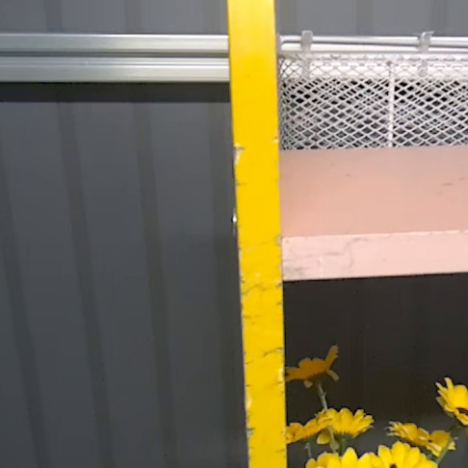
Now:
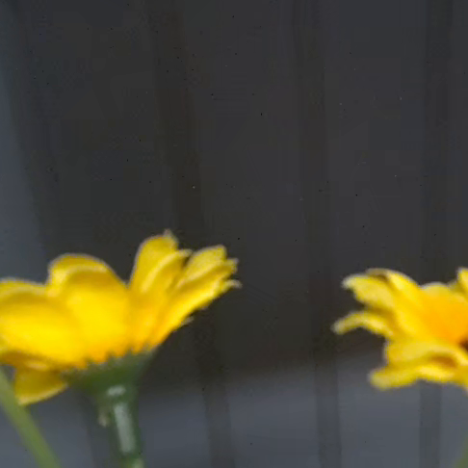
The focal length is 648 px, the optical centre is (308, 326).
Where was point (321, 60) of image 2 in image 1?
hidden
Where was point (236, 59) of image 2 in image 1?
hidden
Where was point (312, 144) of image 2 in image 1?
[419, 308]
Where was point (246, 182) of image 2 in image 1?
[384, 323]
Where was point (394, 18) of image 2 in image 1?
hidden
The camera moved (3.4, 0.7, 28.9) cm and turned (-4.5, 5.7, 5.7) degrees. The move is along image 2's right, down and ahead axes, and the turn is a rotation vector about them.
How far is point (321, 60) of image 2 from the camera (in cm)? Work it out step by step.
Match in image 1: hidden, so can't triangulate
Depth by eye ≈ 26.5 cm
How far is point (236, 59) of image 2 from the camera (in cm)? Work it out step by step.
Match in image 1: hidden, so can't triangulate
Depth by eye ≈ 25.7 cm
